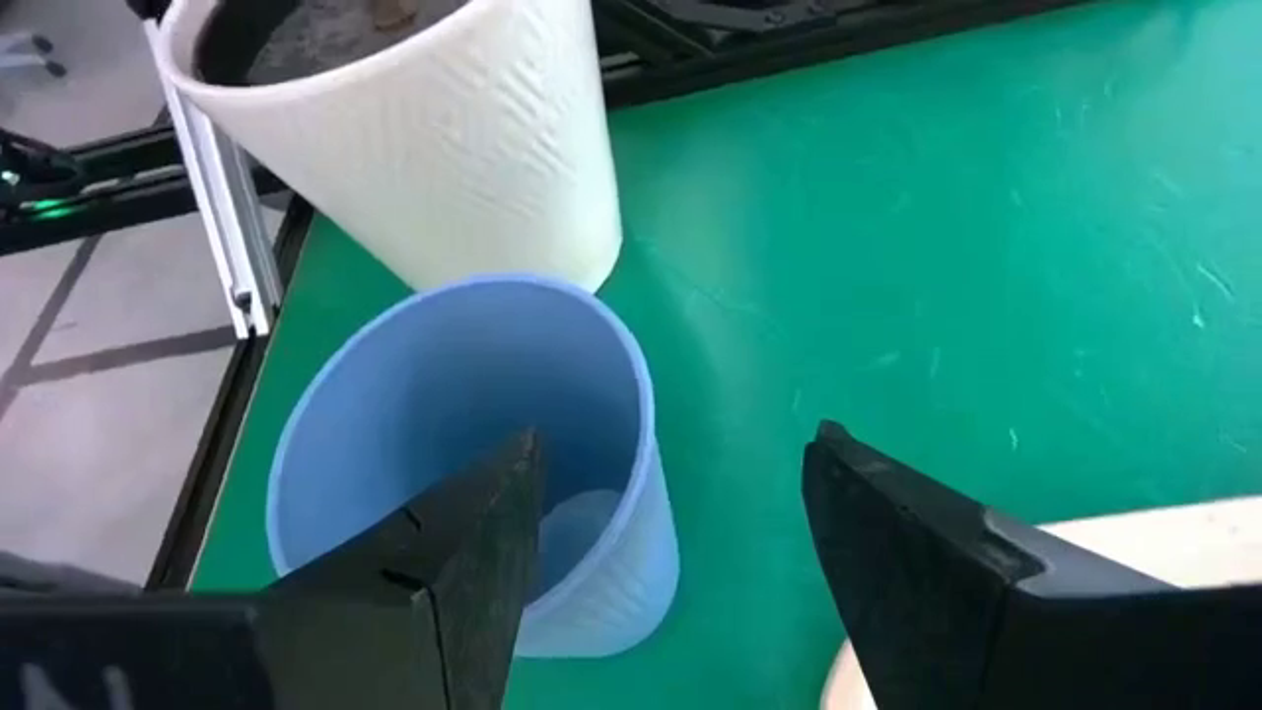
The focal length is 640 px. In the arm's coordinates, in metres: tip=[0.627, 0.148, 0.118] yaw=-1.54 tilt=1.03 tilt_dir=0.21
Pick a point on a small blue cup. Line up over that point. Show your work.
Small blue cup: at (458, 375)
Where the gripper would land: (763, 624)
Offset right in the picture ~ -0.061 m
Offset up in the picture ~ 0.042 m
Picture right, in the arm's axes = (cos(yaw), sin(yaw)) = (cos(-1.54), sin(-1.54)) = (0.031, -1.000)
Picture up, in the arm's axes = (-sin(yaw), cos(yaw)) = (1.000, 0.031)
Move = offset right * picture right + offset up * picture up = -0.061 * (0.031, -1.000) + 0.042 * (1.000, 0.031) = (0.040, 0.062) m
Goal = tip + move = (0.627, 0.148) + (0.040, 0.062) = (0.667, 0.210) m
Length of the move = sqrt(0.040**2 + 0.062**2) = 0.074 m
Already lined up (within 0.02 m)? 0.074 >= 0.02, so no
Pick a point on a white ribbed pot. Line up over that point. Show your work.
White ribbed pot: at (426, 137)
Where the gripper would land: (763, 624)
Offset right in the picture ~ -0.066 m
Offset up in the picture ~ 0.103 m
Picture right, in the arm's axes = (cos(yaw), sin(yaw)) = (cos(-1.54), sin(-1.54)) = (0.031, -1.000)
Picture up, in the arm's axes = (-sin(yaw), cos(yaw)) = (1.000, 0.031)
Move = offset right * picture right + offset up * picture up = -0.066 * (0.031, -1.000) + 0.103 * (1.000, 0.031) = (0.101, 0.069) m
Goal = tip + move = (0.627, 0.148) + (0.101, 0.069) = (0.728, 0.217) m
Length of the move = sqrt(0.101**2 + 0.069**2) = 0.122 m
Already lined up (within 0.02 m)? 0.122 >= 0.02, so no
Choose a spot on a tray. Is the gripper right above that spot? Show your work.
Tray: at (1164, 543)
Where the gripper would land: (763, 624)
Offset right in the picture ~ 0.105 m
Offset up in the picture ~ 0.010 m
Picture right, in the arm's axes = (cos(yaw), sin(yaw)) = (cos(-1.54), sin(-1.54)) = (0.031, -1.000)
Picture up, in the arm's axes = (-sin(yaw), cos(yaw)) = (1.000, 0.031)
Move = offset right * picture right + offset up * picture up = 0.105 * (0.031, -1.000) + 0.010 * (1.000, 0.031) = (0.013, -0.105) m
Goal = tip + move = (0.627, 0.148) + (0.013, -0.105) = (0.640, 0.043) m
Length of the move = sqrt(0.013**2 + (-0.105)**2) = 0.106 m
Lined up (within 0.02 m)? 0.106 >= 0.02, so no
